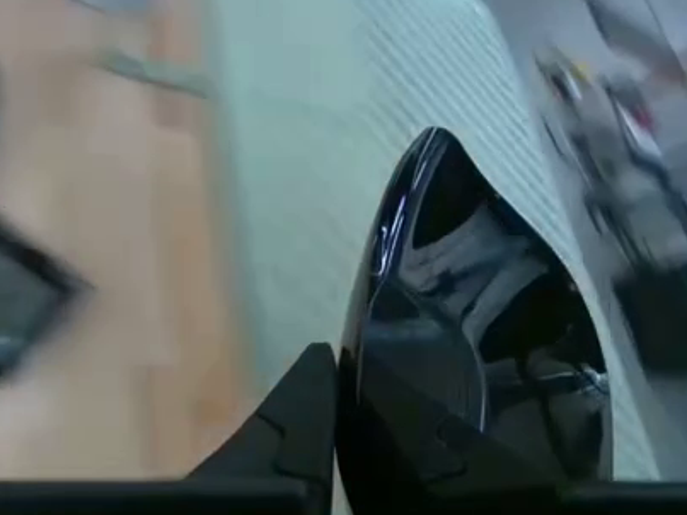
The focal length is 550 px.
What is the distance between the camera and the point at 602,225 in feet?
8.628

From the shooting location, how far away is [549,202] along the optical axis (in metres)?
0.337

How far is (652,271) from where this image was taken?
2461 mm

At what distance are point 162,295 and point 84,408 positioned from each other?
0.074m

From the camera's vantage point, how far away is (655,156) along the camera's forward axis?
2.995 metres

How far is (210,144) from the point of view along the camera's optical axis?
36.4cm

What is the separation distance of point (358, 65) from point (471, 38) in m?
0.179

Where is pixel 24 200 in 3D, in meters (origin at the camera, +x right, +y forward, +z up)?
(-0.164, 0.270, 0.030)

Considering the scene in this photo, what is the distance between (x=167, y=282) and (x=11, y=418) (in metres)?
0.106

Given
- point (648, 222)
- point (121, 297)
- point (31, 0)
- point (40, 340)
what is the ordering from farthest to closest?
point (648, 222), point (31, 0), point (121, 297), point (40, 340)

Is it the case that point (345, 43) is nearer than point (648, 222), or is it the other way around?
point (345, 43)

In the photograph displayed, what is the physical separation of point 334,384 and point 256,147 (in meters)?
0.324

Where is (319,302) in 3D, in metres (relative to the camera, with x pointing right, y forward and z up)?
(-0.017, 0.371, -0.030)

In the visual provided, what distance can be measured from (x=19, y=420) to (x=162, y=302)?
9.4 centimetres

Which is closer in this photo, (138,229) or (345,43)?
(138,229)

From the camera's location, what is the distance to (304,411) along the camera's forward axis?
7.5 centimetres

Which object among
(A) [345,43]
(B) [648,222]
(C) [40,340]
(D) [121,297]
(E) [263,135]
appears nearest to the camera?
(C) [40,340]

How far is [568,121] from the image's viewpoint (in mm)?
2814

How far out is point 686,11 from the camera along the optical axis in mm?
3494

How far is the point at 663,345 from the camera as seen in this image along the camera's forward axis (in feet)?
7.745

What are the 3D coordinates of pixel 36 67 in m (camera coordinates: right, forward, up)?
(-0.176, 0.303, 0.110)

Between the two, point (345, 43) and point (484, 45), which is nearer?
point (484, 45)

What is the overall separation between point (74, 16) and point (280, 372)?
256mm
